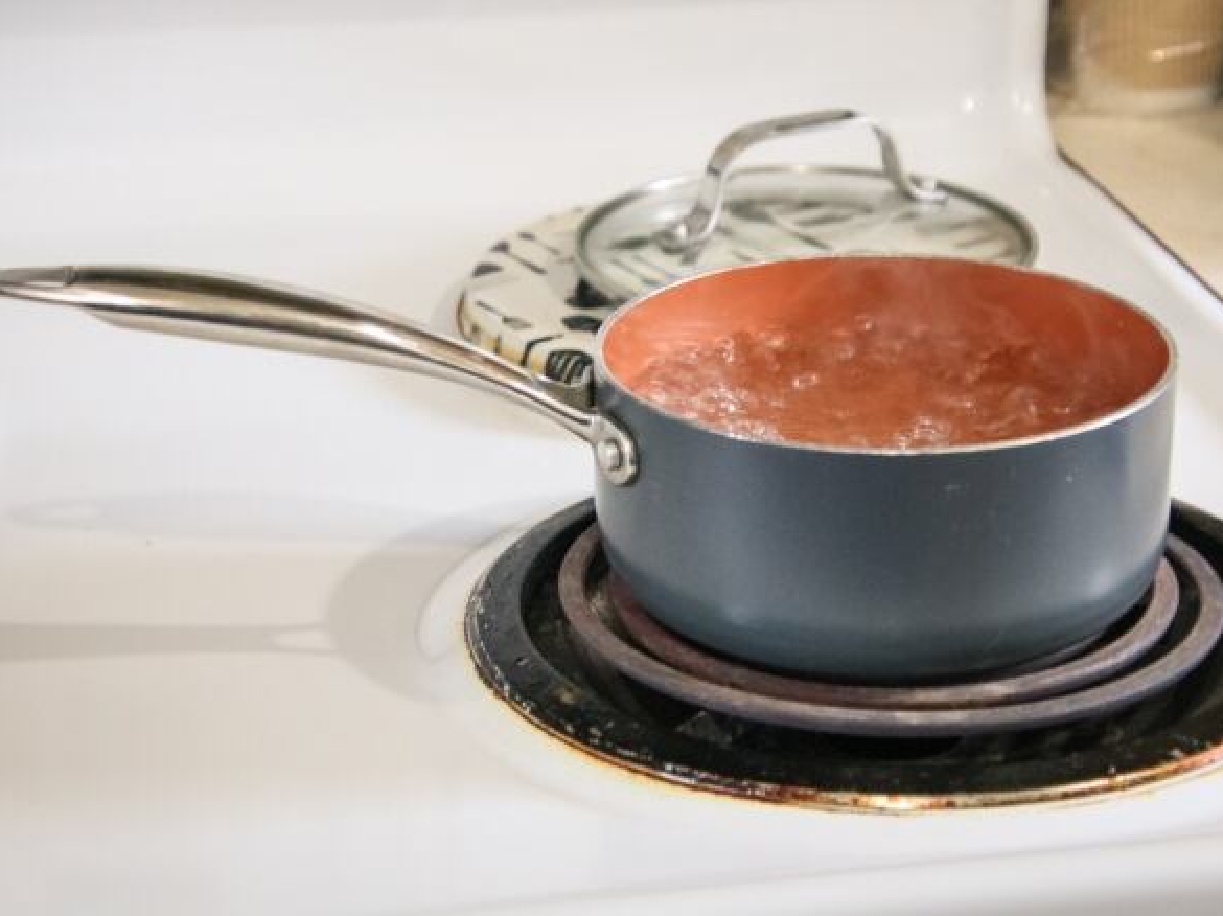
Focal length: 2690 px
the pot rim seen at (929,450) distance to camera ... 0.696 m
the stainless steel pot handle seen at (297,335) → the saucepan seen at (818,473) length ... 0.156 m
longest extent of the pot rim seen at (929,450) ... 0.163 m
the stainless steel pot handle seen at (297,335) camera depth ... 0.752 m
